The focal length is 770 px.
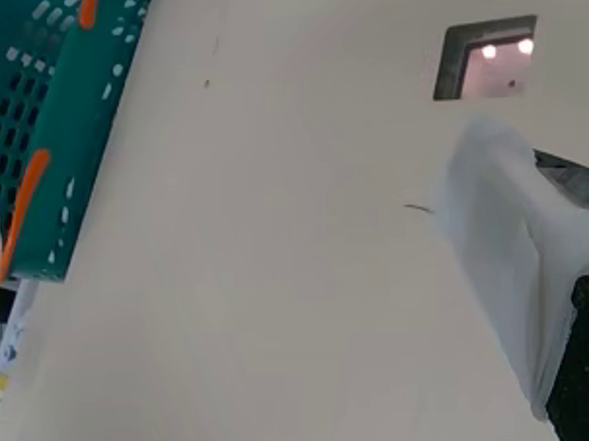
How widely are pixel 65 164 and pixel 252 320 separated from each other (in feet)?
0.910

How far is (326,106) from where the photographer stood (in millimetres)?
536

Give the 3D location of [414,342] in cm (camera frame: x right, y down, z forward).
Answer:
(6.7, 6.8, 44.0)

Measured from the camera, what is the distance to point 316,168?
0.526 m

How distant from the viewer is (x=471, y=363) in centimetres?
41.4

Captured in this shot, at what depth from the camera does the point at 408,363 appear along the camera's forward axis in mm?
439

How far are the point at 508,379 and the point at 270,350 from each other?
169 mm

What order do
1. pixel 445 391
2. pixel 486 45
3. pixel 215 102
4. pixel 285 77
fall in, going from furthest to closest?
pixel 215 102
pixel 285 77
pixel 486 45
pixel 445 391

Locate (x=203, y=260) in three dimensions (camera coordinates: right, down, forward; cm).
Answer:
(-6.9, 3.0, 57.9)

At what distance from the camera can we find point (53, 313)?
705 mm

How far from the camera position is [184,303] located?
1.907 ft

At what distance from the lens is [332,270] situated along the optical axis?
0.493 metres

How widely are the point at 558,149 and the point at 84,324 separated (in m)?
0.428

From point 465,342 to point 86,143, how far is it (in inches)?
17.11

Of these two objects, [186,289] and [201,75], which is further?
[201,75]

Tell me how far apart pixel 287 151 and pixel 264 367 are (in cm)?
15.2

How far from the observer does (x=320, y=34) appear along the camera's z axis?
0.561 m

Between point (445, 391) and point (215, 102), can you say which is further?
point (215, 102)

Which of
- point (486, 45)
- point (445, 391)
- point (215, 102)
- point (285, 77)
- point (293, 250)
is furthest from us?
point (215, 102)

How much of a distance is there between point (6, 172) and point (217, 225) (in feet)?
1.373

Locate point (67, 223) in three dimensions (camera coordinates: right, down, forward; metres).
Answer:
(-0.214, 0.003, 0.714)

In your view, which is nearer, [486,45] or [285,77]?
[486,45]

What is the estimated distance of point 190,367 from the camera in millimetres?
557
